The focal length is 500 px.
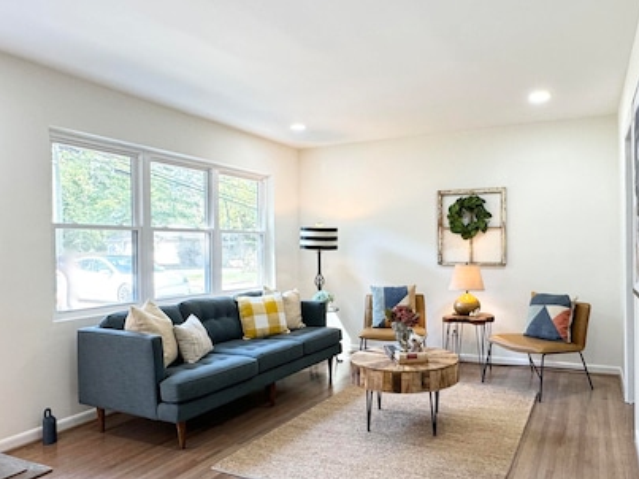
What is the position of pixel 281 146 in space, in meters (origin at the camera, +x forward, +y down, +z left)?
(5.97, -1.08, 0.42)

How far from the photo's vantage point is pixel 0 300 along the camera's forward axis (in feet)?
11.1

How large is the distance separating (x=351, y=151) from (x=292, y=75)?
236 centimetres

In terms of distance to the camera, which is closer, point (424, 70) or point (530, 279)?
point (424, 70)

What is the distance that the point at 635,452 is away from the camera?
107 inches

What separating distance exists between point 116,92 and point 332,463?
10.4 feet

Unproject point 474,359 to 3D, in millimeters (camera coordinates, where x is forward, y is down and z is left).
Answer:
(5085, 1272, -1656)

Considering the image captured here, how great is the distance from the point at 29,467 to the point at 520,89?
3.76 metres

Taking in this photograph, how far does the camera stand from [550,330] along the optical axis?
4104mm

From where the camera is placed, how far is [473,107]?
4268 mm

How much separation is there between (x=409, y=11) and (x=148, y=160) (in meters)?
2.70

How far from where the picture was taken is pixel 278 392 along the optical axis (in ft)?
14.4

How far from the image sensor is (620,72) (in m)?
3.33

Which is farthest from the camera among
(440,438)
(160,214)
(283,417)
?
(160,214)

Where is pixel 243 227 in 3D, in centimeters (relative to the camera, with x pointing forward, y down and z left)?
(555, -12, 80)

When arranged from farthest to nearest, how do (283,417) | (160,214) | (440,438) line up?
(160,214) > (283,417) > (440,438)

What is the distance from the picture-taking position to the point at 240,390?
3564 millimetres

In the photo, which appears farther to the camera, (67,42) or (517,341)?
(517,341)

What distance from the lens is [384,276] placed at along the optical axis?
5.64 metres

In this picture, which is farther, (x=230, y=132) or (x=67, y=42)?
(x=230, y=132)

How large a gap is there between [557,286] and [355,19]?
11.0 feet

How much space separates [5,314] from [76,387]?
740 mm

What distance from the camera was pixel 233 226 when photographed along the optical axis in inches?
213
